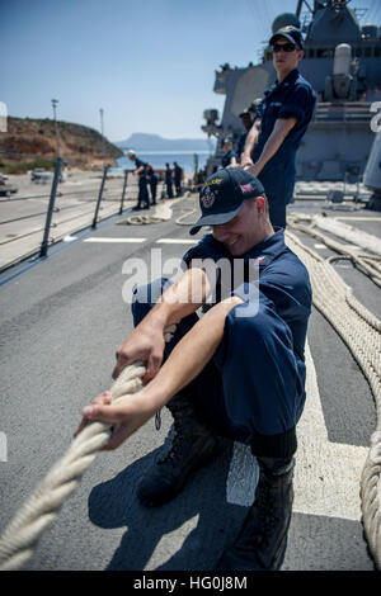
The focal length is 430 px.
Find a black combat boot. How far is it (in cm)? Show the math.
Location: (264, 521)
Edges: (248, 570), (286, 459)
Apparent size = √((286 − 248)² + (570 − 459)²) = 117 px
Physical size ≈ 26.9 cm
Distance = focal length × physical size ÷ apparent size = 430 × 26.9 ÷ 117 = 98.9 cm
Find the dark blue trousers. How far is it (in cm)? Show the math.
Location: (243, 377)
Edges: (163, 279), (295, 449)
Apparent size = √((295 − 163)² + (449 − 279)²) = 215 px
Physical size ≈ 47.5 cm
Distance = focal length × physical size ÷ apparent size = 430 × 47.5 ÷ 215 = 95.0 cm
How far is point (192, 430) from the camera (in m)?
1.192
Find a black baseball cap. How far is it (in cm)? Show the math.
Location: (225, 195)
Edges: (189, 231), (252, 174)
Apparent size = √((252 − 189)² + (231 − 174)²) = 85 px
Physical size ≈ 23.3 cm
Distance = focal length × physical size ÷ apparent size = 430 × 23.3 ÷ 85 = 117.9 cm
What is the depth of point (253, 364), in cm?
90.4
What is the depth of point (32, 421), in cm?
141.5
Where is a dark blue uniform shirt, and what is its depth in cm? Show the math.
Location: (283, 159)
Edges: (273, 223), (294, 70)
Apparent size = √((294 − 273)² + (223 − 70)²) = 154 px
Physical size ≈ 75.7 cm
Distance = focal length × physical size ÷ apparent size = 430 × 75.7 ÷ 154 = 211.4 cm
